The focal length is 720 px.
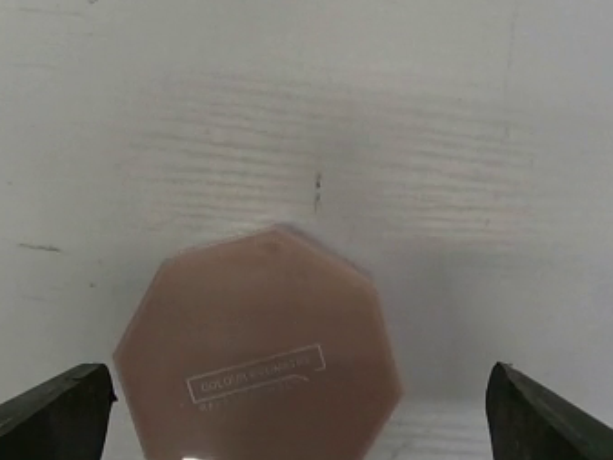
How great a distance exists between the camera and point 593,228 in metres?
0.182

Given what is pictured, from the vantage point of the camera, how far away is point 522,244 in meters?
0.183

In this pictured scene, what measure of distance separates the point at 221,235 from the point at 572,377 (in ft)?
0.329

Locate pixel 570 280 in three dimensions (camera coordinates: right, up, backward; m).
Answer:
(0.069, -0.013, -0.183)

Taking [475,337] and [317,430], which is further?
[475,337]

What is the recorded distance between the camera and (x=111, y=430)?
19.2 centimetres

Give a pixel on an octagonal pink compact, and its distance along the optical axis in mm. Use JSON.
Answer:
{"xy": [259, 370], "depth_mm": 159}

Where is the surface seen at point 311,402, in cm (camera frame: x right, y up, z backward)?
(0.1, -3.9, -15.9)

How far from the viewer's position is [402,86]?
18.2cm

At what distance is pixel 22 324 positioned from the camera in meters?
0.191

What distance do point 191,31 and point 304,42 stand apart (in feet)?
0.093

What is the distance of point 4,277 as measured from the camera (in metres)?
0.190

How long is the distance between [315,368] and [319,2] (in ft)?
0.295

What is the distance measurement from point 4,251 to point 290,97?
0.085 meters

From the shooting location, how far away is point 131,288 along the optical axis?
189 mm

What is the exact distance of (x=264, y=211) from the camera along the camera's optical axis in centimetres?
18.6

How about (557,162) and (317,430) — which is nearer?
(317,430)
